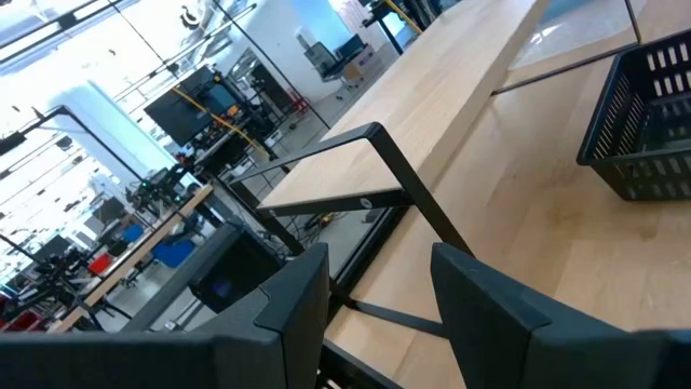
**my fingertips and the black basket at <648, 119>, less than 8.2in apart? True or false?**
False

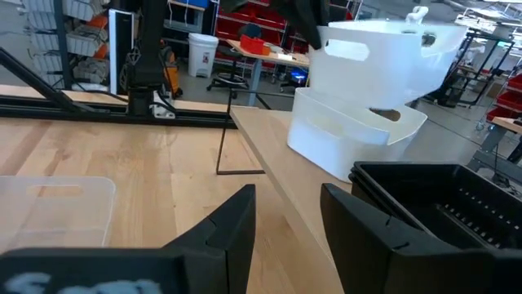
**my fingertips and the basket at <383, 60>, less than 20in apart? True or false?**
True

